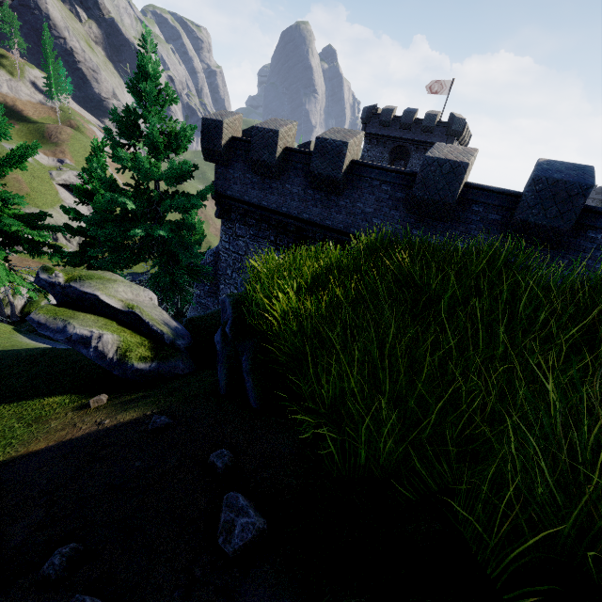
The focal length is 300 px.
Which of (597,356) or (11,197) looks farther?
(11,197)

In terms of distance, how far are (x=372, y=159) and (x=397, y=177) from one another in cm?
2835

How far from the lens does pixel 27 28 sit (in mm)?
68312

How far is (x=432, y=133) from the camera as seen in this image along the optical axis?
33.8 meters

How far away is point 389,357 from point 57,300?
20.3 ft

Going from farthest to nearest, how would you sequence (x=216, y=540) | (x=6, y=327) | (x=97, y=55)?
(x=97, y=55) → (x=6, y=327) → (x=216, y=540)

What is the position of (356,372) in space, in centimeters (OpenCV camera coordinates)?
(56, 72, 301)

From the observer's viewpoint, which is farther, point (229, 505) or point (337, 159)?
point (337, 159)

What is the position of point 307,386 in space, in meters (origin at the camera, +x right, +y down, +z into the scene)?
(0.07, 0.92, 3.25)

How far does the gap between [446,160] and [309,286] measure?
7.25 metres

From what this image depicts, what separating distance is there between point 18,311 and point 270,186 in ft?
72.3

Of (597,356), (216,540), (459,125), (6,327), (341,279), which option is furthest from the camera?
(459,125)

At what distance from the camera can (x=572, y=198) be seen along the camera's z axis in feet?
26.1

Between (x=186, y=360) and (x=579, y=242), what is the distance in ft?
35.2

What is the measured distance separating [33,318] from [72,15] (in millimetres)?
115186

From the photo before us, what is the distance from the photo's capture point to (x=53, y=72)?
185ft

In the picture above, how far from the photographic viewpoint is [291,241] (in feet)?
45.4

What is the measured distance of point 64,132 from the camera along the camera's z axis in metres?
58.7

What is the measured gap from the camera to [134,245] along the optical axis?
14.0 m

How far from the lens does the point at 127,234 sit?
12609 mm

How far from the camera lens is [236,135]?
13.9 metres

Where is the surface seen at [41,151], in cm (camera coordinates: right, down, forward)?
(-4520, -2600, 5250)

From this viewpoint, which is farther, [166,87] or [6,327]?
[166,87]
